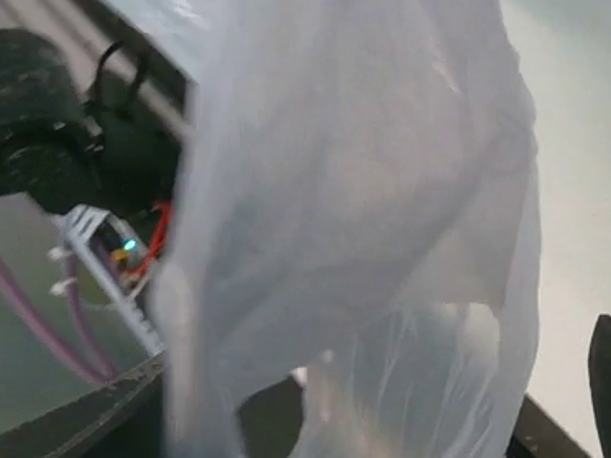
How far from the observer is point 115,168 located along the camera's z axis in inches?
18.28

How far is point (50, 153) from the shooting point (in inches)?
16.13

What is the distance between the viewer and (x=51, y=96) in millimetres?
413

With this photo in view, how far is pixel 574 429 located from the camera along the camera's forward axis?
328 millimetres

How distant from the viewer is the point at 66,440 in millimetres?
90

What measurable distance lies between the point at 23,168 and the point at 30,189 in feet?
0.06

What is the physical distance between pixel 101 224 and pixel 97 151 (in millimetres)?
122

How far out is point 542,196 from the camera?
35.9cm

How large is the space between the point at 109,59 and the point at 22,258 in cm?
17.1

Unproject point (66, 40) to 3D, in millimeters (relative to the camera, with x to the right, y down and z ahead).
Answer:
(-190, -152, 618)

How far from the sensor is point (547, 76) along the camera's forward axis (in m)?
0.37

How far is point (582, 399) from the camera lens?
32.8 centimetres

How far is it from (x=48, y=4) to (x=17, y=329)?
0.898 ft

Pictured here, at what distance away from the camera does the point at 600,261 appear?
0.34m

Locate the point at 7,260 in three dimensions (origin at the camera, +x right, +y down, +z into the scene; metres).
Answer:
(-0.234, 0.026, 0.607)

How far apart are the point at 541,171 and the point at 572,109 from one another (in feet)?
0.12

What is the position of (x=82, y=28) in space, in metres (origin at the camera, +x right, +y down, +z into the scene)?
(-0.174, -0.160, 0.609)
